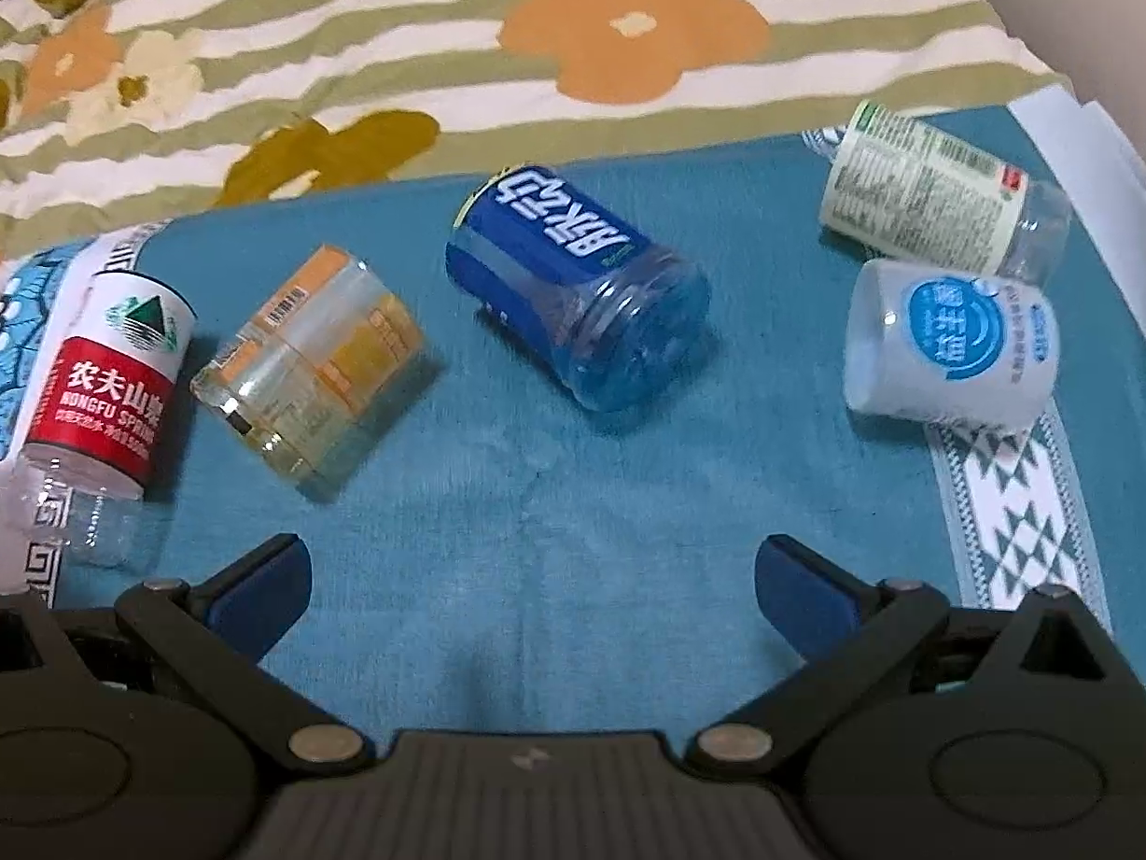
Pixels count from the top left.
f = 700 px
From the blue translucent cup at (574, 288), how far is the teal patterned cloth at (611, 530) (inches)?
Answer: 3.5 inches
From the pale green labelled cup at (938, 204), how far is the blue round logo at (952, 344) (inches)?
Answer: 2.8 inches
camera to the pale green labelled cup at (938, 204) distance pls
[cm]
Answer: 23.6 centimeters
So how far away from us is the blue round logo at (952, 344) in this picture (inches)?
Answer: 7.9 inches
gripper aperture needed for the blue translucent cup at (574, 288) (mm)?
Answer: 59 millimeters
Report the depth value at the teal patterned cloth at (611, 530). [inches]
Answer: 9.7 inches
